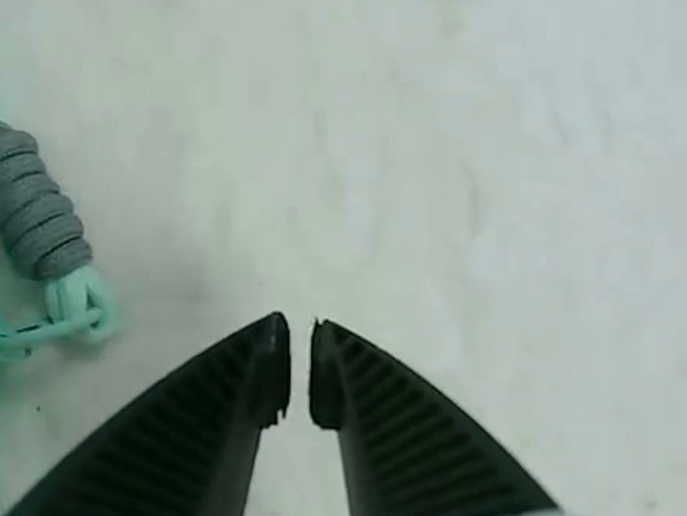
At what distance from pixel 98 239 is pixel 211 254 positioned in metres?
0.030

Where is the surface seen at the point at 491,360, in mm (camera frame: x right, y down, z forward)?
(39, 27, 184)

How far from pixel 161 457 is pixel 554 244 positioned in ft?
0.418

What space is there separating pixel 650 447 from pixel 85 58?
18.1 centimetres

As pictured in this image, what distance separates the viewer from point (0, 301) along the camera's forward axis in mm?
179

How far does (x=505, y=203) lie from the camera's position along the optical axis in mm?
189

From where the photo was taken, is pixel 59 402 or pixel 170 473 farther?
pixel 59 402

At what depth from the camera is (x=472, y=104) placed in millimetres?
192

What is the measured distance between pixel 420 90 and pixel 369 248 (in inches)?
1.83

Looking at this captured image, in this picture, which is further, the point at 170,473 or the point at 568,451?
the point at 568,451

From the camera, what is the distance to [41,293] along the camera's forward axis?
0.588ft

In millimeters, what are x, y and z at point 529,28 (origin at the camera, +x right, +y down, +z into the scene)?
(53, -65, 195)

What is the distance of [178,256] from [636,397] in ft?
0.411

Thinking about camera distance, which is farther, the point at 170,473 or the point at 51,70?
the point at 51,70

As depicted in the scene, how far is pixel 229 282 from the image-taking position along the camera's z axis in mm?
183

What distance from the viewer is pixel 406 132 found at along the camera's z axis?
19.0 centimetres

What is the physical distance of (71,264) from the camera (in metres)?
0.167

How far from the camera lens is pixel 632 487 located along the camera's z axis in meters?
0.182

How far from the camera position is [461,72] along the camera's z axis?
193 mm

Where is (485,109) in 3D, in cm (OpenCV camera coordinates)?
(3.9, -4.1, 19.2)
